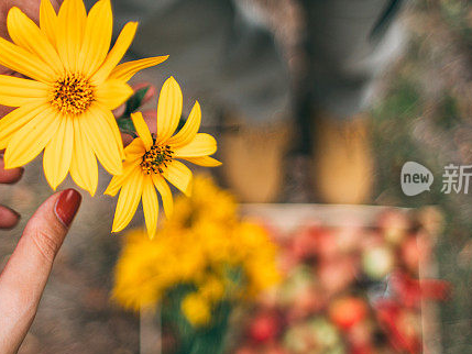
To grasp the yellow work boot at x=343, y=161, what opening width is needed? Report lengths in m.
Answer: about 0.095 m
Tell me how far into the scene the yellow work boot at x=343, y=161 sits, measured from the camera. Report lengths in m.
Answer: about 0.943 m
